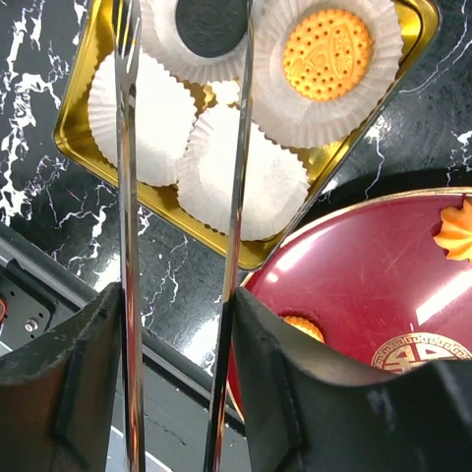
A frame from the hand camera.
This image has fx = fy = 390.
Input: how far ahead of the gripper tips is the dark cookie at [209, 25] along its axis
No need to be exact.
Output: The dark cookie at [209, 25] is 17 centimetres ahead.
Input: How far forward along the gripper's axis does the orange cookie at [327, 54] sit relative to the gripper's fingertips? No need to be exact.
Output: The orange cookie at [327, 54]: 14 centimetres.
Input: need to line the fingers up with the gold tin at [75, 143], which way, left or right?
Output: Left, that's it.
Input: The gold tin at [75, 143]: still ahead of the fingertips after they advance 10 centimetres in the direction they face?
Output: Yes.
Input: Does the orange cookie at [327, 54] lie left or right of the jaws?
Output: Pretty sure it's right.
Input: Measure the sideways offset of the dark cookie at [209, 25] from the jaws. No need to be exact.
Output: Approximately 2 centimetres right.
